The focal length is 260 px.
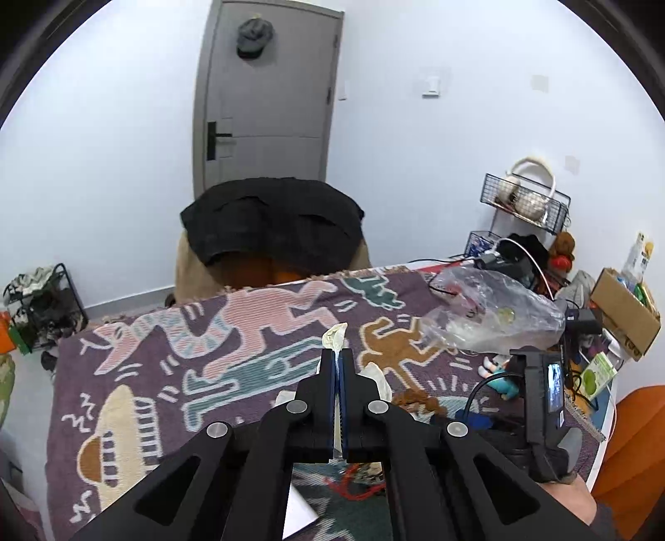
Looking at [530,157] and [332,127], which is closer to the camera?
[530,157]

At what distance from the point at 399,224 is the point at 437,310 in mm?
860

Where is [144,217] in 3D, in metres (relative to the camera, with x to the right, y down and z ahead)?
(-1.153, -0.436, 1.190)

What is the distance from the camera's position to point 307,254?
63.1cm

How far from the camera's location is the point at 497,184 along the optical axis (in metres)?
0.615

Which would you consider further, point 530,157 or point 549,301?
point 530,157

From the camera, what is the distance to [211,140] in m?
1.181

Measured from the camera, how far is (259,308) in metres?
0.425

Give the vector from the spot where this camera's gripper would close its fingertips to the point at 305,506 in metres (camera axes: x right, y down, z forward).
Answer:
(-0.025, 0.147, 0.026)

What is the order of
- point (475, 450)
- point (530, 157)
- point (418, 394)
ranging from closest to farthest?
1. point (475, 450)
2. point (418, 394)
3. point (530, 157)

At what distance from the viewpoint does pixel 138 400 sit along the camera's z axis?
0.805 feet

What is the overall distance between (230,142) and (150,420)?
1509 millimetres

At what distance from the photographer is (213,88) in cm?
100.0

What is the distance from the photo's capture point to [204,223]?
0.533 m

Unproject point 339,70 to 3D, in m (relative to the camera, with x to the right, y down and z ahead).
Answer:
(0.033, -1.442, 1.234)

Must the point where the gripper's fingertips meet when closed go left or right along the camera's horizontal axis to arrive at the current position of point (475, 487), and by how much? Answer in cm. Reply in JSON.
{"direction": "right", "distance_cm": 3.4}

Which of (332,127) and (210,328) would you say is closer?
(210,328)

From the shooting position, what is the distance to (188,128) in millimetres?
1066

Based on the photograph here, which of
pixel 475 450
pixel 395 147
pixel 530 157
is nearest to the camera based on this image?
pixel 475 450

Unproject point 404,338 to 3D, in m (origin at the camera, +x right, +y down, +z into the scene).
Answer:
(0.118, 0.082, 0.417)

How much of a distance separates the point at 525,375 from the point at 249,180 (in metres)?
0.714

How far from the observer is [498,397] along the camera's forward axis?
0.315 m

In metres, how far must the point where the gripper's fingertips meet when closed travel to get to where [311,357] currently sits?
0.245

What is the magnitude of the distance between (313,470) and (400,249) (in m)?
1.134

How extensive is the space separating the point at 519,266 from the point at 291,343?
1.486 feet

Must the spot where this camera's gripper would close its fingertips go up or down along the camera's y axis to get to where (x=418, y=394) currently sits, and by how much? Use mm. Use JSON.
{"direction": "down", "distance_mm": 103}

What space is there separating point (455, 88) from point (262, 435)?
45.63 inches
